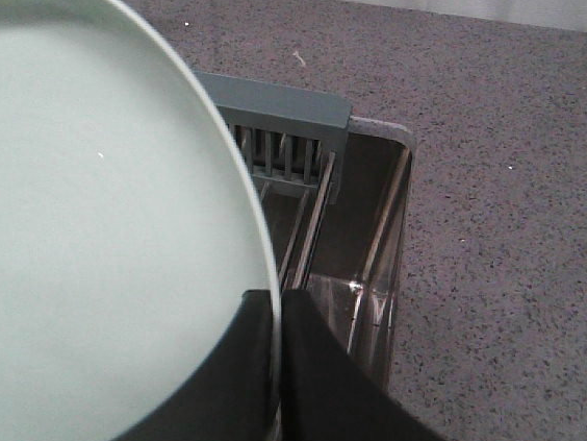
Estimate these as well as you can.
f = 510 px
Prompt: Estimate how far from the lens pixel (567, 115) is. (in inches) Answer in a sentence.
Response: The distance between the lens and pixel (567, 115) is 15.2 inches.

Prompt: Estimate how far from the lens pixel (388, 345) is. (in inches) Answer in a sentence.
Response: The distance between the lens and pixel (388, 345) is 10.7 inches.

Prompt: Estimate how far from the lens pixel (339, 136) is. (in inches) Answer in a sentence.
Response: The distance between the lens and pixel (339, 136) is 15.2 inches.

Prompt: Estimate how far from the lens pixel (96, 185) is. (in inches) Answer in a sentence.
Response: The distance between the lens and pixel (96, 185) is 6.1 inches.

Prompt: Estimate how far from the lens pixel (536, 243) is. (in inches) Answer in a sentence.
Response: The distance between the lens and pixel (536, 243) is 12.0 inches.

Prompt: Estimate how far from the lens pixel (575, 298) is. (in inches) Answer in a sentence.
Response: The distance between the lens and pixel (575, 298) is 11.0 inches.

